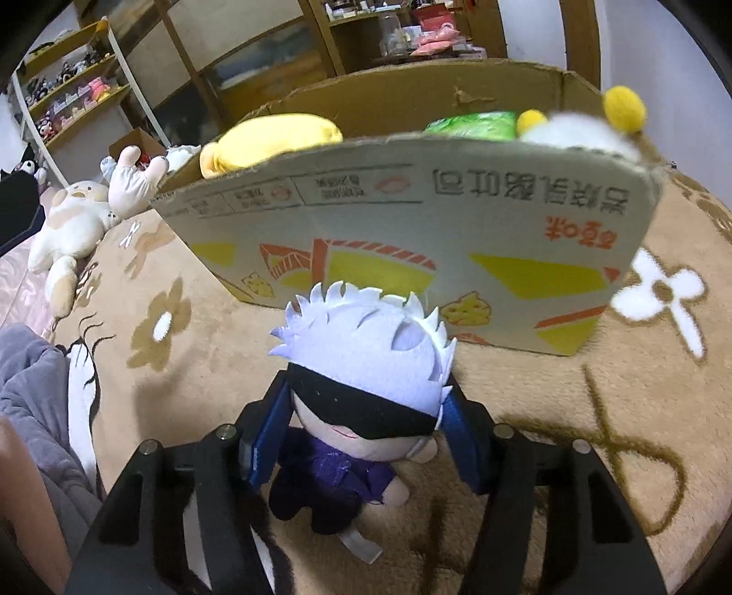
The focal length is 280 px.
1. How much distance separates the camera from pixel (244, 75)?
around 38.0 in
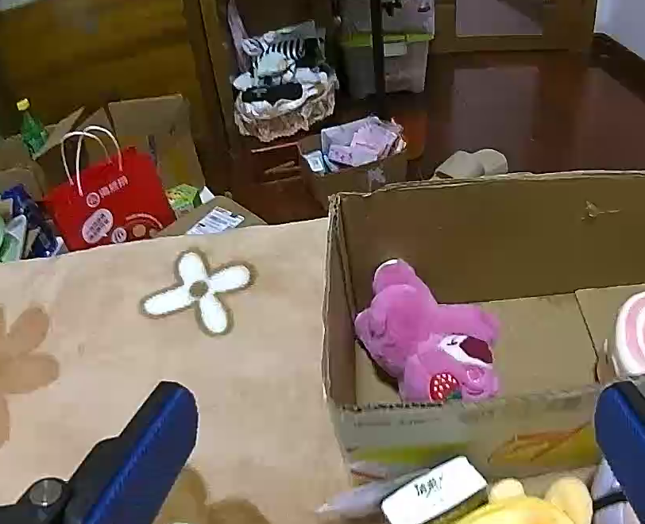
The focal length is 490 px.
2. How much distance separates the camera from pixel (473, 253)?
around 12.3 in
